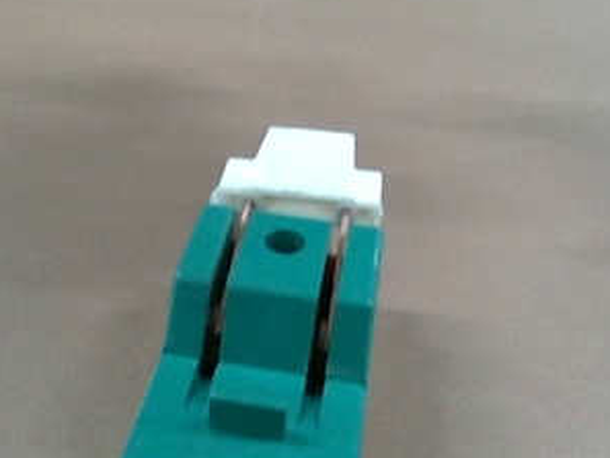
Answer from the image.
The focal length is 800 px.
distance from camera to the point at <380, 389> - 20.1 cm.
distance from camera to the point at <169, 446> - 14.4 cm.
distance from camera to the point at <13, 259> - 23.1 cm.
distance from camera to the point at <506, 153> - 30.3 cm.
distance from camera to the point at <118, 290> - 22.4 cm.
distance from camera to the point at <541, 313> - 23.0 cm.
